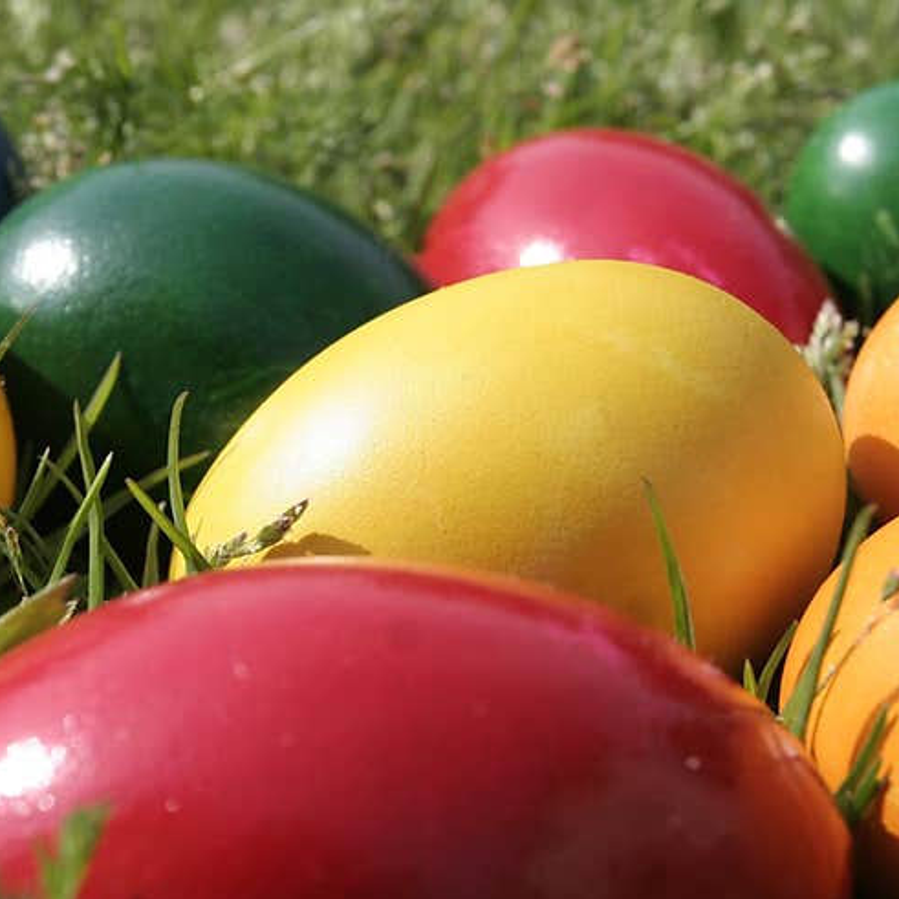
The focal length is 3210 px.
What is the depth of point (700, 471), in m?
0.303
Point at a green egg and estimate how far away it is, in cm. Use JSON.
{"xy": [173, 299], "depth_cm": 34.6}
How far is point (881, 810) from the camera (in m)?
0.285
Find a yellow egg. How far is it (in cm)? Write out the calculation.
Location: (555, 449)
Edges: (242, 427), (841, 465)
Apparent size = sqrt((841 - 242)^2 + (465 - 427)^2) = 600 px
Physical size: about 5.7 cm
Distance from the camera = focal length * physical size / apparent size = 3210 * 5.7 / 600 = 30.5 cm
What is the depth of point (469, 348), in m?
0.308
